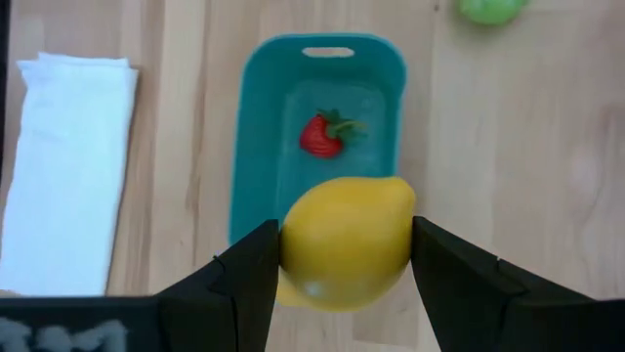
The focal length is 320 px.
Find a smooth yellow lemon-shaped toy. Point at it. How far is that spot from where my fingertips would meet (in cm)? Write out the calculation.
Where the fingertips would meet: at (345, 231), depth: about 10.9 cm
Smooth yellow lemon-shaped toy: at (348, 240), depth: about 9.1 cm
Ahead = object depth - fingertip depth = 9.1 - 10.9 = -1.8 cm
Right of the fingertips: about -0.1 cm
Down from the fingertips: about -0.1 cm
Straight-line distance = sqrt(ahead^2 + right^2 + down^2) = sqrt((-1.8)^2 + (-0.1)^2 + (-0.1)^2) = 1.8 cm
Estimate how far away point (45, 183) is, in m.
0.305
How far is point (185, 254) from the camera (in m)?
0.281
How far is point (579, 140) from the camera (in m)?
0.215
